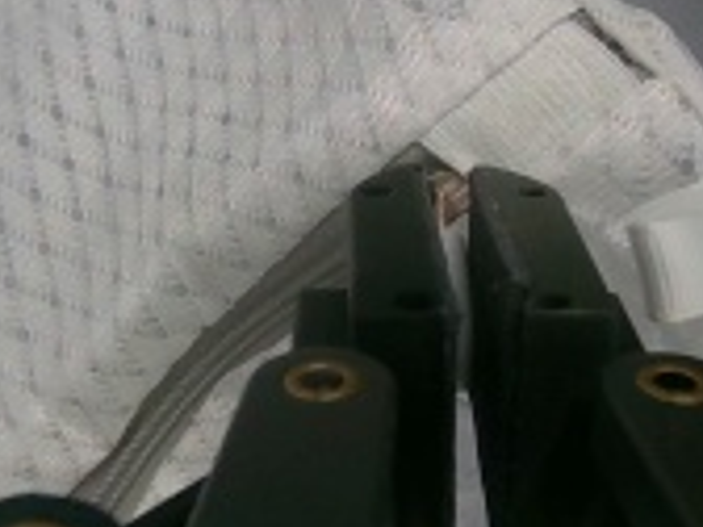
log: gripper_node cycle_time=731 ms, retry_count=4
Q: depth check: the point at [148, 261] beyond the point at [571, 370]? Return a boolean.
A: true
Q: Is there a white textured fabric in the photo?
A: Yes, a white textured fabric fills much of the view.
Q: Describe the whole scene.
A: A dark two-fingered gripper with brass-coloured rings at its joints reaches in from the bottom of the view. Behind it is pale, textured fabric with a long grey strip running diagonally across it. A smoother white patch lies at the upper right.
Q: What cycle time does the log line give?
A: The log line gives a cycle time of 731 ms.
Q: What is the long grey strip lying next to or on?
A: The white textured fabric.
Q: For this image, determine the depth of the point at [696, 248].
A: 0.127 m
